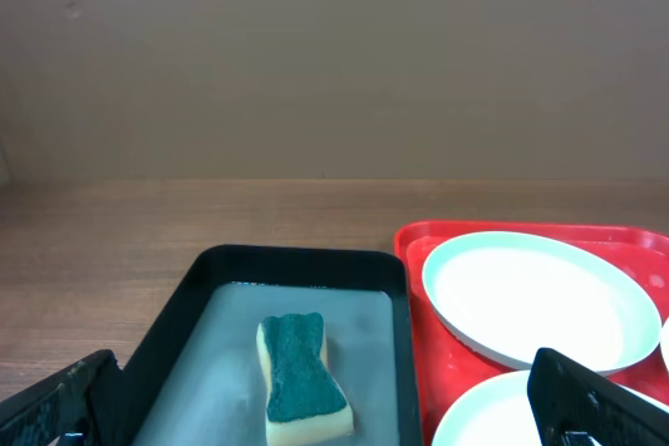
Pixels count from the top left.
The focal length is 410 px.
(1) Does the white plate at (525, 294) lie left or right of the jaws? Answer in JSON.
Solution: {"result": "right"}
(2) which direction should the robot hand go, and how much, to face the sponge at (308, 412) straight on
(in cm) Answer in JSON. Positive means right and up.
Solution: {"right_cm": -1.1, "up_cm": -13.5}
